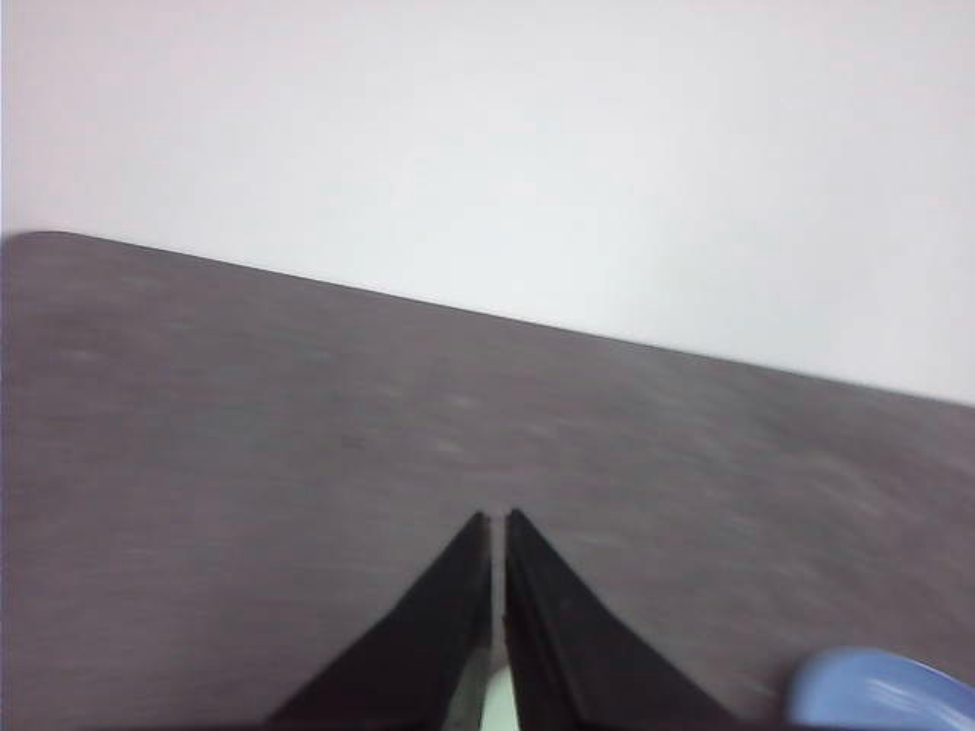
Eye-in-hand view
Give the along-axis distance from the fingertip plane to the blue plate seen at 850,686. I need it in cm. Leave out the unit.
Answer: 24.2
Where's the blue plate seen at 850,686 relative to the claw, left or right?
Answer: right
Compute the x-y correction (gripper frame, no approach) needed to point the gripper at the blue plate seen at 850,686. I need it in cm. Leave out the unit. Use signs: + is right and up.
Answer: 22.5, -27.9
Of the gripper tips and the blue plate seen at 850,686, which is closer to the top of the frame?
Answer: the gripper tips
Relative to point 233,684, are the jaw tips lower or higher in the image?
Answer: higher
